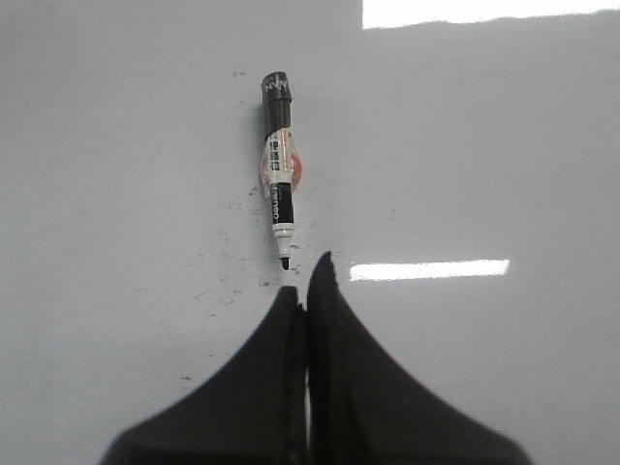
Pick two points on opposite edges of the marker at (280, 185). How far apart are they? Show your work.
Physical size ≈ 13.2 cm
Edge pixels: (280, 72), (280, 262)
Apparent size = 262 - 72 = 190 px
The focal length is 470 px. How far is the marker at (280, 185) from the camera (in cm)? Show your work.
Depth = focal length · physical size / apparent size = 470 · 13.2 / 190 = 32.7 cm
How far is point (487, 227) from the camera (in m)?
0.34
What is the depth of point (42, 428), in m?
0.32
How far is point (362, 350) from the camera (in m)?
0.09
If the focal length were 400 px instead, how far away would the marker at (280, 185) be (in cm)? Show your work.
Depth = focal length · physical size / apparent size = 400 · 13.2 / 190 = 27.8 cm
